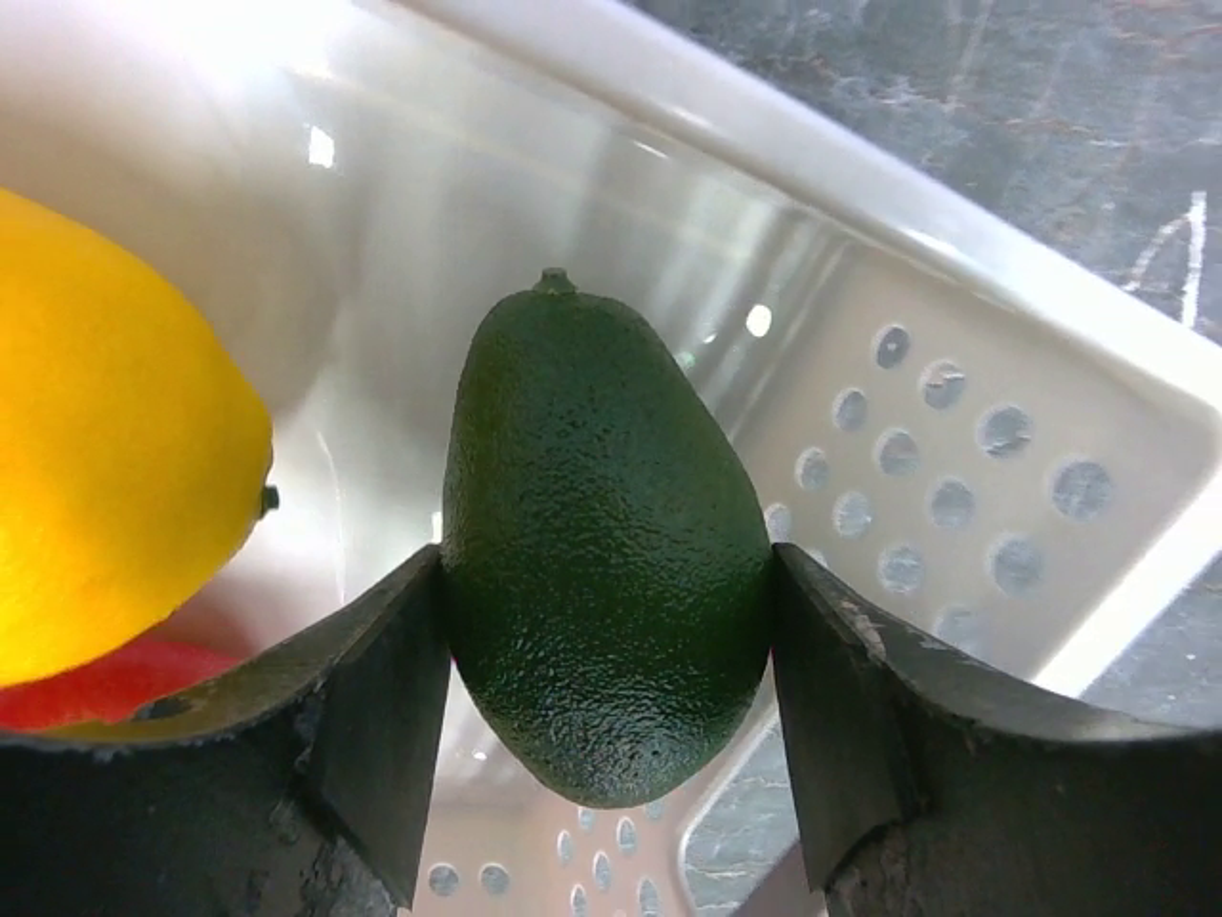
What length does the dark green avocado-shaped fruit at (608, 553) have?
85 mm
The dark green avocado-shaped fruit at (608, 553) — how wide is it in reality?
54 mm
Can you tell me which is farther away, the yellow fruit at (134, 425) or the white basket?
the white basket
